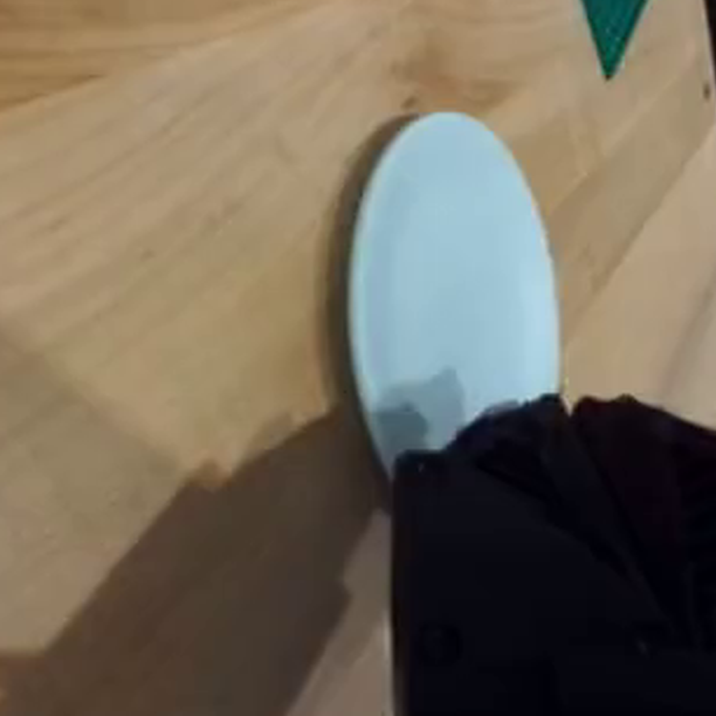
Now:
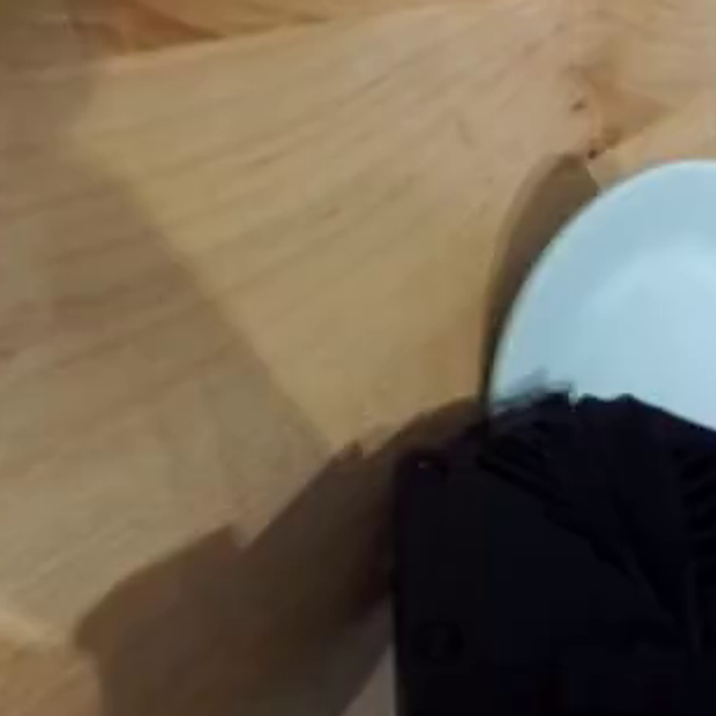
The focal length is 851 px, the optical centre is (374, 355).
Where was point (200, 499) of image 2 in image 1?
[48, 553]
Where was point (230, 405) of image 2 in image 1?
[65, 459]
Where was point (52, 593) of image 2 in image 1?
out of view
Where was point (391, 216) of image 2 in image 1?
[215, 246]
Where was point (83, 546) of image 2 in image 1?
out of view
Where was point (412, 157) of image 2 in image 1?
[228, 186]
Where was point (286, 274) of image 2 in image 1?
[105, 323]
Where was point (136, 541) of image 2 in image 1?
out of view
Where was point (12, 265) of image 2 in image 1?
out of view
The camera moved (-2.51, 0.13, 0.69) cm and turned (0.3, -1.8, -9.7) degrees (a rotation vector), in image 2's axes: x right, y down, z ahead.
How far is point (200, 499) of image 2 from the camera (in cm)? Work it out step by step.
Match in image 1: (48, 553)
Lens distortion: small
Without the rotation = (48, 553) rotated by (-0.3, 1.8, 9.7) degrees = (49, 500)
Disparity in x = 49 - 200 = -151 px
Pixels from centre = 49 - 374 = -325 px
Depth = (focal length · move right - pixels from centre · move ahead) / disparity = (851 · (-2.51) - (-325) · 0.69) / (-151) = (-2136.01 - (-224.25)) / (-151) = -1911.76 / (-151) = 12.7 cm
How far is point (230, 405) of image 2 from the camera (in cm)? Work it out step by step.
Match in image 1: (65, 459)
Lens distortion: small
Without the rotation = (65, 459) rotated by (-0.3, 1.8, 9.7) degrees = (81, 412)
Disparity in x = 81 - 230 = -149 px
Pixels from centre = 81 - 374 = -293 px
Depth = (focal length · move right - pixels from centre · move ahead) / disparity = (851 · (-2.51) - (-293) · 0.69) / (-149) = (-2136.01 - (-202.17)) / (-149) = -1933.84 / (-149) = 13.0 cm
